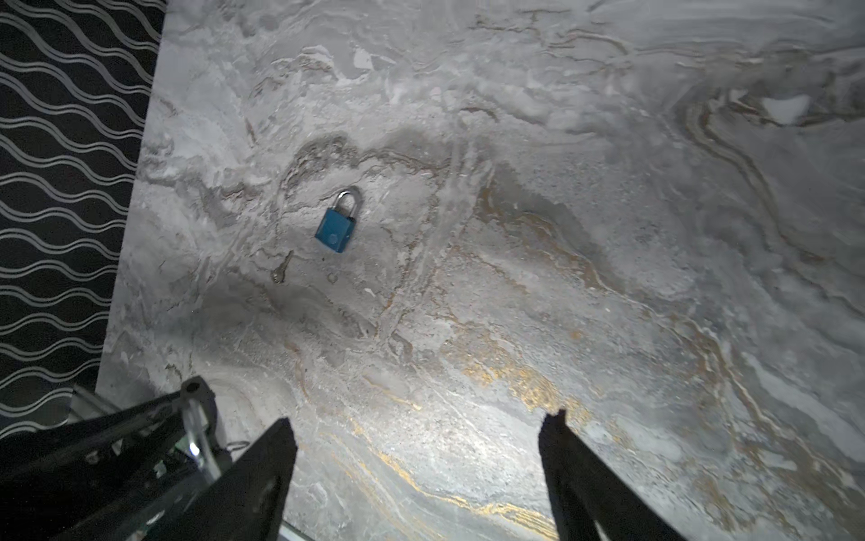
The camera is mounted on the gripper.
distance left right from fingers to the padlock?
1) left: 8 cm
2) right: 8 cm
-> 1
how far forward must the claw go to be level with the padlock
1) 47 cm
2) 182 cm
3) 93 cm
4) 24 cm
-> 4
